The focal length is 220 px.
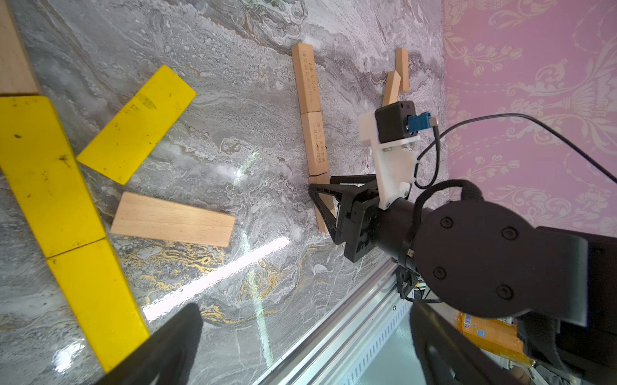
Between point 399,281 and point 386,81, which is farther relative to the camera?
point 399,281

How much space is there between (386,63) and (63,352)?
525 mm

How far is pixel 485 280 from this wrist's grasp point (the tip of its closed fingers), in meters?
0.101

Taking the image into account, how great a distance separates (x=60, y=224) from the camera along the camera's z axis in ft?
0.450

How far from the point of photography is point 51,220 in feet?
0.442

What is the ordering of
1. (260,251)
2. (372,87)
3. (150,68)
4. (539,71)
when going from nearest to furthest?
(150,68) < (260,251) < (372,87) < (539,71)

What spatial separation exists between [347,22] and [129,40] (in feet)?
0.952

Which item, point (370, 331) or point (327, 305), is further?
point (370, 331)

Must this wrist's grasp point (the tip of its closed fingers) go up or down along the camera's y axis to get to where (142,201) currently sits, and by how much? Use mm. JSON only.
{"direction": "up", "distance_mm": 41}

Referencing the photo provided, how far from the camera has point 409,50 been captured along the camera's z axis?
461 mm

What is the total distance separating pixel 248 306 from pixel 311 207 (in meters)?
0.135

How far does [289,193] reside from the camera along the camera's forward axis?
0.896 feet

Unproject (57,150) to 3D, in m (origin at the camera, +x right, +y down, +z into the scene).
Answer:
(-0.156, -0.023, 0.135)

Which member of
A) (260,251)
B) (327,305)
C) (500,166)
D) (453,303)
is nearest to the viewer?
(453,303)

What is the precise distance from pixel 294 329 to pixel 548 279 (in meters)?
0.263

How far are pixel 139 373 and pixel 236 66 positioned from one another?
23.3 centimetres

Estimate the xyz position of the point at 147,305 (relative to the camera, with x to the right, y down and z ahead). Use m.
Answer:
(-0.133, 0.092, 0.181)

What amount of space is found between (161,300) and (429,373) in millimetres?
204

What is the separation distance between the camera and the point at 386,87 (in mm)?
400

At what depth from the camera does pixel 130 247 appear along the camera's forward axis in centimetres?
17.2

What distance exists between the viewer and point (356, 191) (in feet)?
0.728

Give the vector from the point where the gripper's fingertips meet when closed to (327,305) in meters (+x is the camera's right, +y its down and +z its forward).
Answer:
(0.034, 0.116, 0.233)

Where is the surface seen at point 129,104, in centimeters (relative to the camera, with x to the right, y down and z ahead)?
(-12.9, -5.8, 15.8)

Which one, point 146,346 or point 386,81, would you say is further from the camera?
point 386,81

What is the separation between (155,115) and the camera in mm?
167

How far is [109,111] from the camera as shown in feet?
0.528

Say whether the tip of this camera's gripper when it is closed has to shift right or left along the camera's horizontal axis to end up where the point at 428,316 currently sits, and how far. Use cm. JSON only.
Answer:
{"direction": "right", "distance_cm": 4.6}
